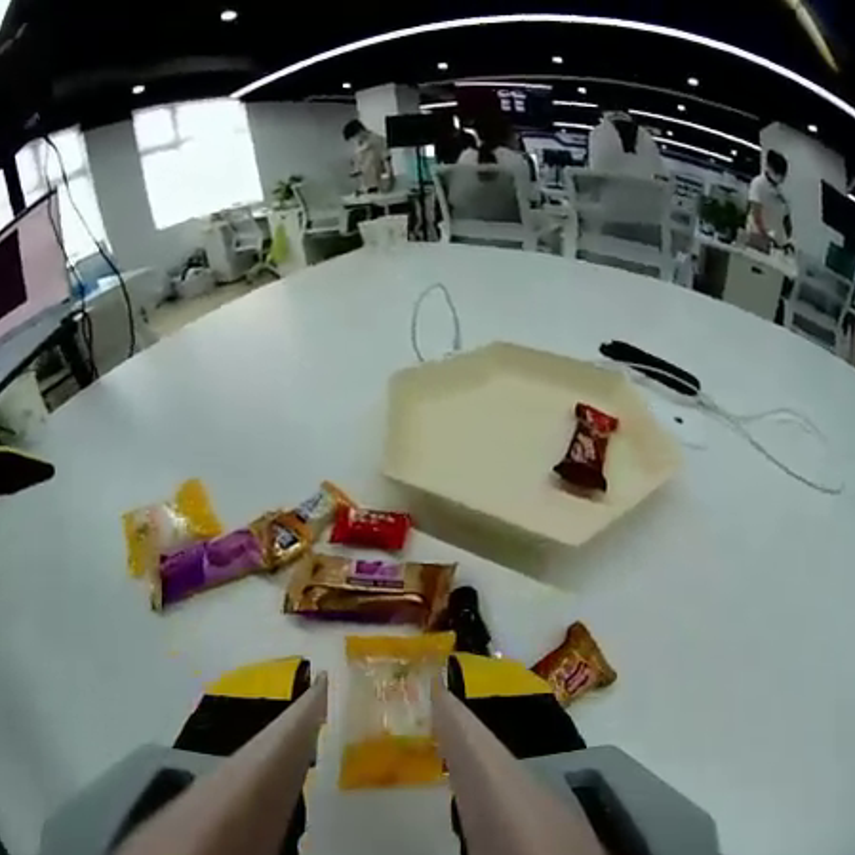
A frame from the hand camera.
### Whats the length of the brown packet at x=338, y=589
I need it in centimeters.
7.9 cm

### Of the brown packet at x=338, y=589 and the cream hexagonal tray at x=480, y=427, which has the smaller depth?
the brown packet

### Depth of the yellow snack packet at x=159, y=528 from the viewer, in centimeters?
23.2 cm

